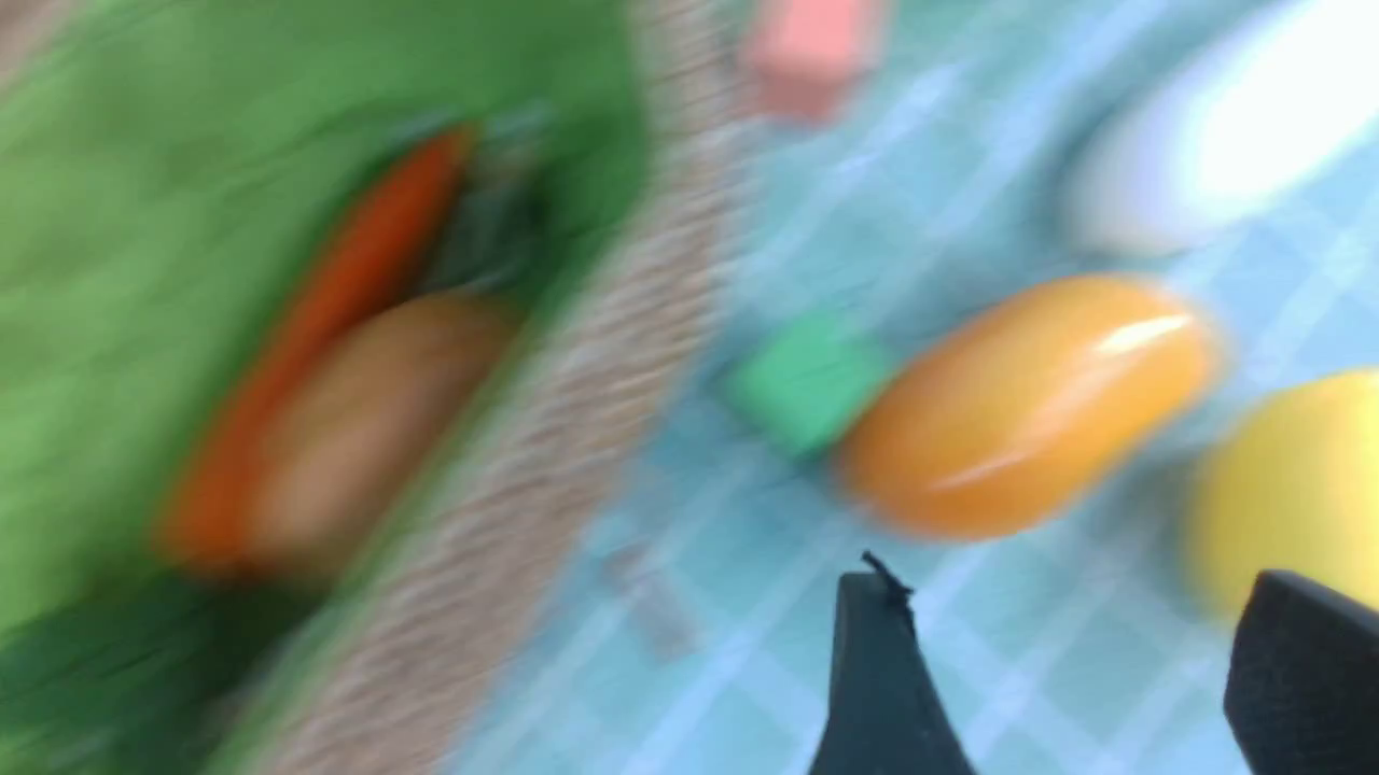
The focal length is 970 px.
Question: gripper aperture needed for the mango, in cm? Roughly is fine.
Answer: 6

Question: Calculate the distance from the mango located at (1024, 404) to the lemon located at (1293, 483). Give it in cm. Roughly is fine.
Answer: 8

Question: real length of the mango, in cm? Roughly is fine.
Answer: 11

